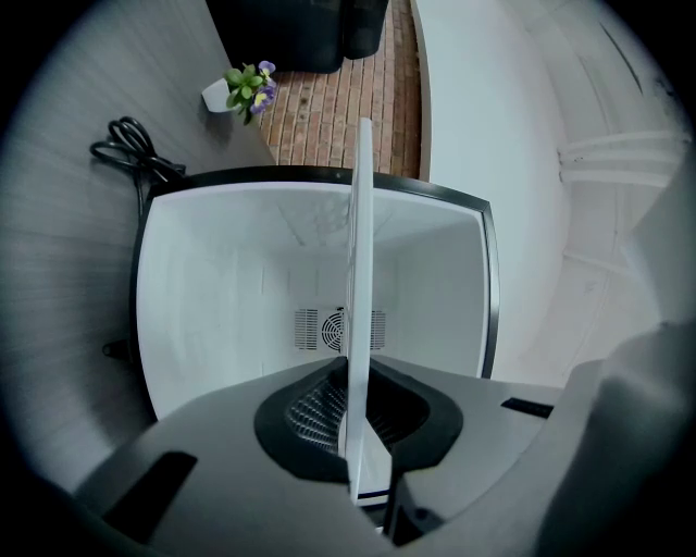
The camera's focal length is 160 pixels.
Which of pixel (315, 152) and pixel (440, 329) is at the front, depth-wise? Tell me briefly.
pixel (440, 329)
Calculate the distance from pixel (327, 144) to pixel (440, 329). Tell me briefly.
Best guess: 0.818 m.
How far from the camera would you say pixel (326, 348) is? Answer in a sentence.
It's 0.325 m away.
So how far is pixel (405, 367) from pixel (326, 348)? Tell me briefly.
Best guess: 0.268 m.
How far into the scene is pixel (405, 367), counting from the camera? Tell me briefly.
0.088 m, roughly.
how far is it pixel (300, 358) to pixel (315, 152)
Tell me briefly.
Approximately 0.791 m.
